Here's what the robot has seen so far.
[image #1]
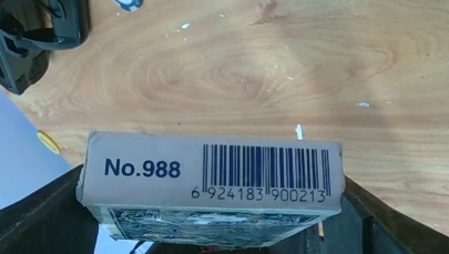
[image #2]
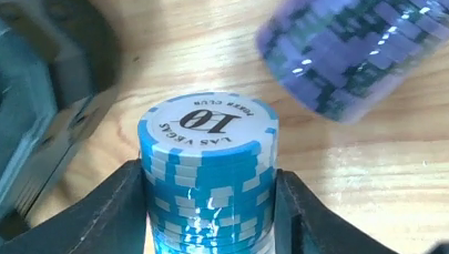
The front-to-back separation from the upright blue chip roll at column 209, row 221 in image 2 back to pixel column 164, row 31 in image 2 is 55 mm.
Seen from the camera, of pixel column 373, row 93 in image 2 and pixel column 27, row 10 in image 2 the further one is pixel column 27, row 10 in image 2.
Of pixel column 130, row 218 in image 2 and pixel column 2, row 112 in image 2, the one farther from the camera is pixel column 2, row 112 in image 2.
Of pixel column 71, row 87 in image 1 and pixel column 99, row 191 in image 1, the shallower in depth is pixel column 99, row 191 in image 1.
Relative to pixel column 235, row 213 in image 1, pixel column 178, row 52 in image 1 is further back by 216 mm.
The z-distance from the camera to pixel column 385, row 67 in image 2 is 119 mm.
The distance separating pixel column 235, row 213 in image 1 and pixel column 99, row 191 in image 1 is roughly 34 mm.
